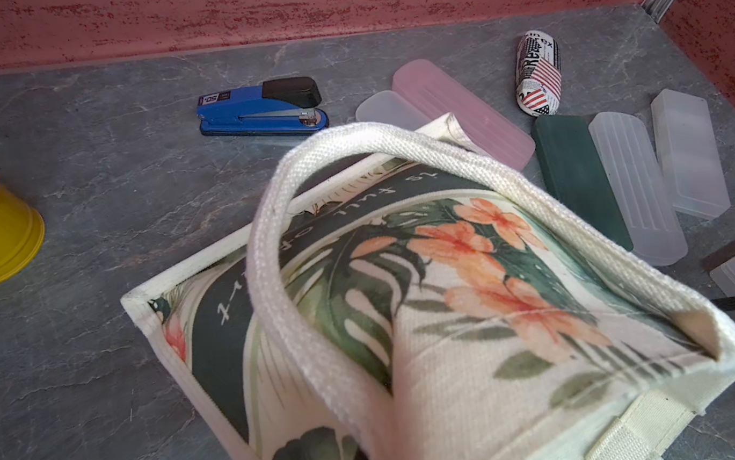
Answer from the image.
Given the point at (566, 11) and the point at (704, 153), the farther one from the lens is the point at (566, 11).
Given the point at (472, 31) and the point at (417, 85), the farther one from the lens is the point at (472, 31).
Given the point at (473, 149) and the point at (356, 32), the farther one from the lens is the point at (356, 32).
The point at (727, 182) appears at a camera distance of 0.468 m.
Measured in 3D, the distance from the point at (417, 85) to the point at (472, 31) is 0.185 m.
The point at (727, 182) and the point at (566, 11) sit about 0.388 m from each other.
